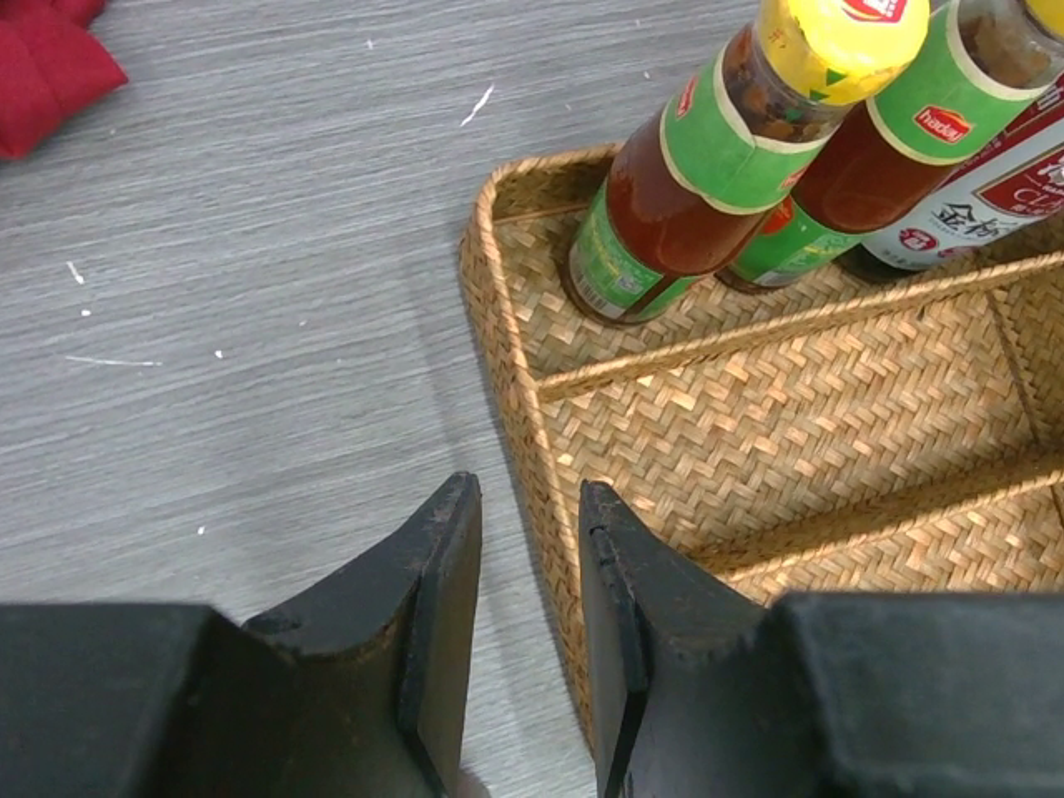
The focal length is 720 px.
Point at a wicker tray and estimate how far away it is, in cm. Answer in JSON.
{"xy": [853, 436], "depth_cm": 33.5}
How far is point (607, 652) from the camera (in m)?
0.09
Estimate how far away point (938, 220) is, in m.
0.28
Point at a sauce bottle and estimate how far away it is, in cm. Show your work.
Position in the image: (707, 167)
Opposite edges: (683, 91), (790, 188)
Apparent size = √((790 − 683)² + (188 − 91)²) = 144 px
Actual size ≈ 3.8 cm
Distance from the camera = focal length × actual size / apparent size = 720 × 3.8 / 144 = 19.0 cm
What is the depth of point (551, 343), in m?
0.32
